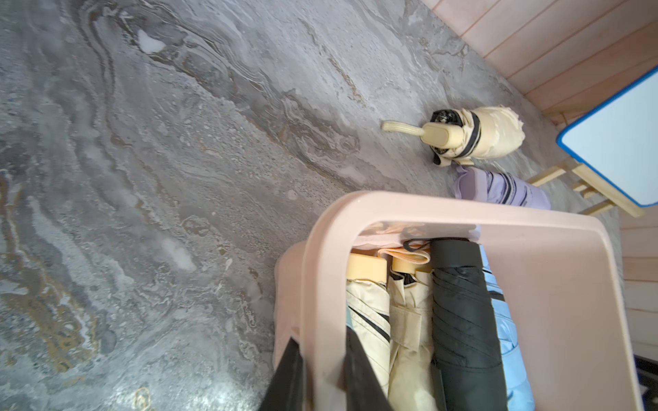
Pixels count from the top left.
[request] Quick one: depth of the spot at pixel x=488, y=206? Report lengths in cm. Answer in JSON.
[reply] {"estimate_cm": 12.7}
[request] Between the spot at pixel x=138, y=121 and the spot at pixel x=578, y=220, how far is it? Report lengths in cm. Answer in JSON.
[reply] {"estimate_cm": 35.9}
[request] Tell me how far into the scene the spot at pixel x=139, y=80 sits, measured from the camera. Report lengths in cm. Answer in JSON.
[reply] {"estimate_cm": 19.8}
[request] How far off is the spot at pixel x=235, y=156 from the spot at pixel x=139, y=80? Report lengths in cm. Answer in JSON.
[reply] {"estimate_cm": 9.5}
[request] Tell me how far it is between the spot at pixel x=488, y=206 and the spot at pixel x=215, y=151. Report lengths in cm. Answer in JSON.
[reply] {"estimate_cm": 21.7}
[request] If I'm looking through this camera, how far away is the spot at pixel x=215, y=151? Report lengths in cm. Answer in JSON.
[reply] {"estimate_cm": 21.5}
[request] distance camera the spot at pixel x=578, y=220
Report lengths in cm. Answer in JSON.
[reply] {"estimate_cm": 17.6}
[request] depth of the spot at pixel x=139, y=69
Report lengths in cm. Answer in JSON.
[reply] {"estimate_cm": 19.9}
